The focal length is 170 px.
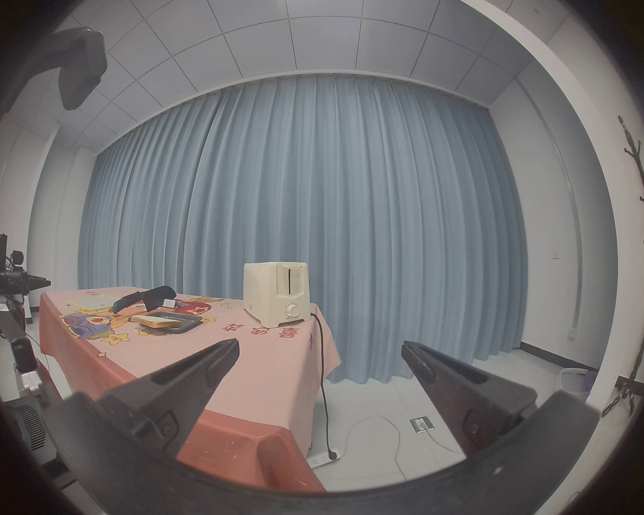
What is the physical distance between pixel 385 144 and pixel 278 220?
3.119 ft

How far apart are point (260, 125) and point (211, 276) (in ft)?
4.270

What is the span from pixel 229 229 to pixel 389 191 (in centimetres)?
114.4

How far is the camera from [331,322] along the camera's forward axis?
111.5 centimetres

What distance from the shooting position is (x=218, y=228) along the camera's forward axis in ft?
3.989

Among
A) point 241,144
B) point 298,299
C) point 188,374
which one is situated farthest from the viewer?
point 241,144

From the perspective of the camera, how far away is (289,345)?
1.006 feet

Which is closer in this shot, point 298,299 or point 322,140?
point 298,299

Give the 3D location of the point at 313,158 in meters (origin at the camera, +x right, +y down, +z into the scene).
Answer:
(-0.067, -0.698, 1.140)

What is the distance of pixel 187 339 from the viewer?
10.61 inches

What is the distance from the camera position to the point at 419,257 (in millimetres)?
1054

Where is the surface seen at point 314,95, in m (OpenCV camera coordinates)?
(-0.068, -1.413, 1.188)

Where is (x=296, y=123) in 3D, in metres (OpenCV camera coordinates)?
(-0.210, -1.076, 1.201)

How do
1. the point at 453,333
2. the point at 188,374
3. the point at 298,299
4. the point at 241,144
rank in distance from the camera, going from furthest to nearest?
the point at 241,144
the point at 453,333
the point at 298,299
the point at 188,374

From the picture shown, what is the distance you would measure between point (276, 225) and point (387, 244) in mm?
748

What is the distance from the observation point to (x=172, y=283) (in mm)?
1146

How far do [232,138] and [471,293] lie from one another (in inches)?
89.36

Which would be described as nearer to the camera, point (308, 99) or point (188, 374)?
point (188, 374)

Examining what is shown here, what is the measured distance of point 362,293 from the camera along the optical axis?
3.623ft

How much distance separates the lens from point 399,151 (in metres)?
1.095

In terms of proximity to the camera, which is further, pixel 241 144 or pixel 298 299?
pixel 241 144

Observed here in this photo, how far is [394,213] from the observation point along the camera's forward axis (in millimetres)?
1072

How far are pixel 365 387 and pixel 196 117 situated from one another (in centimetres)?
286.4
